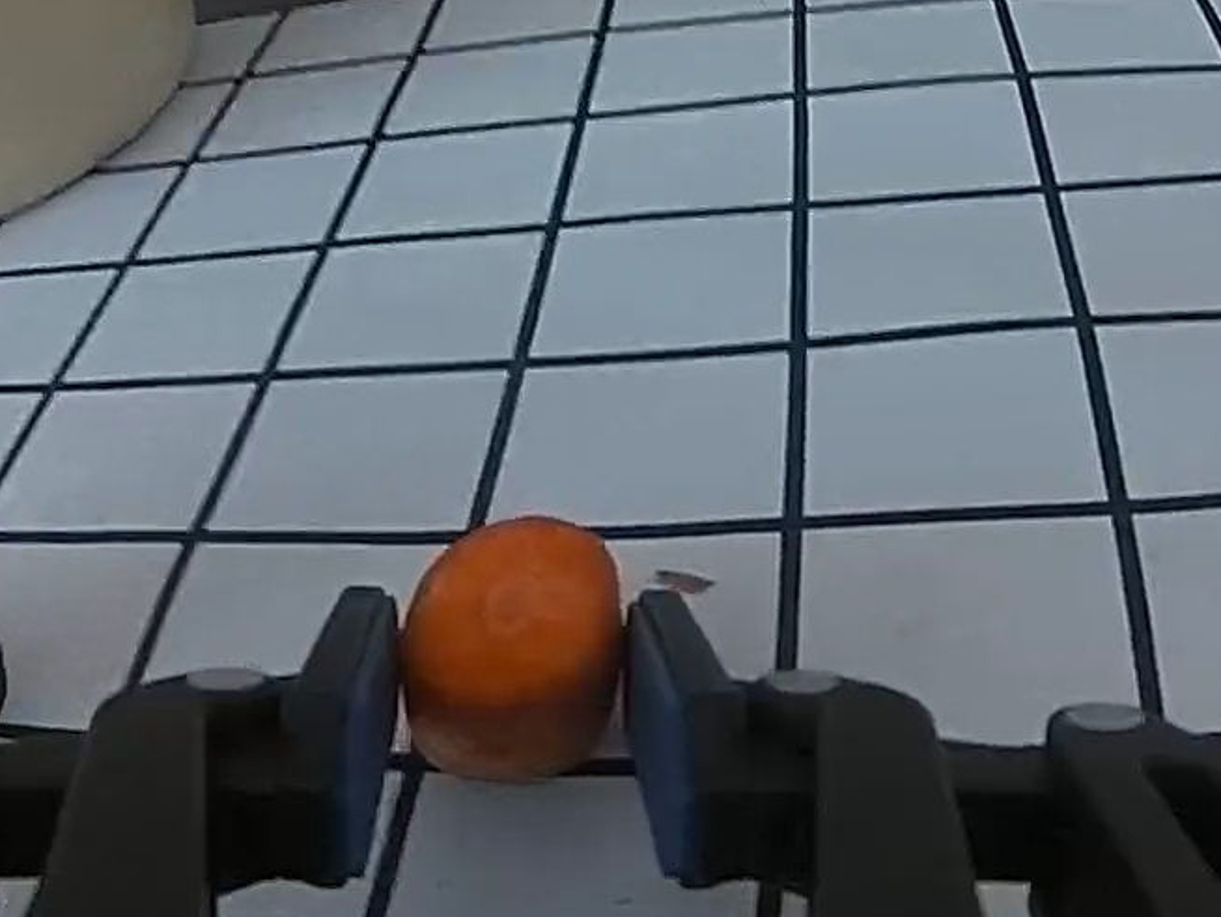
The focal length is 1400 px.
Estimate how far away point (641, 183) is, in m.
0.27
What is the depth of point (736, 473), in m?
0.20
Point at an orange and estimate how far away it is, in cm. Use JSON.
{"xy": [508, 639], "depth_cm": 13.2}
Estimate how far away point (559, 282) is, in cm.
25.3
